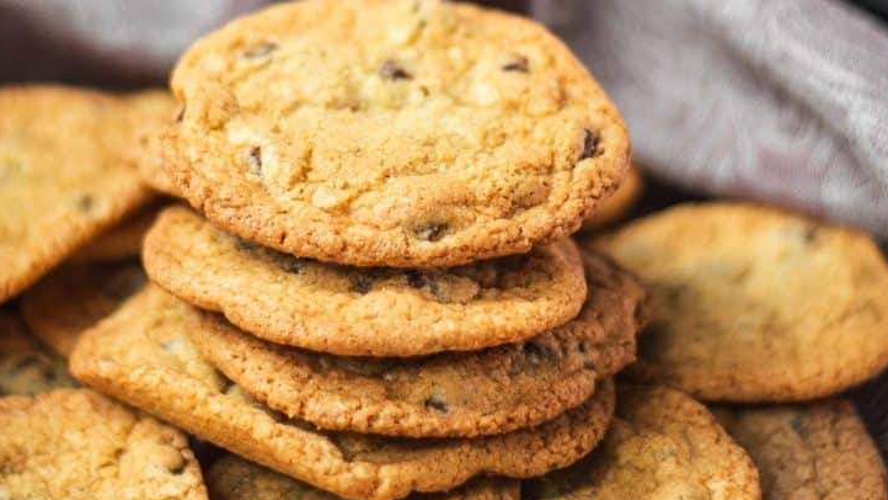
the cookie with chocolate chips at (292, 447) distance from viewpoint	0.42 m
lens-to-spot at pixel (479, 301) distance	0.42 m
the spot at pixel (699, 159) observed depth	0.55 m
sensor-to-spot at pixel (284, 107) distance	0.45 m
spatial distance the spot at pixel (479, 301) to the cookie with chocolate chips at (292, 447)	0.04 m
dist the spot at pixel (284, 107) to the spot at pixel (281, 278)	0.04 m
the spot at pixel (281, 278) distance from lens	0.42 m
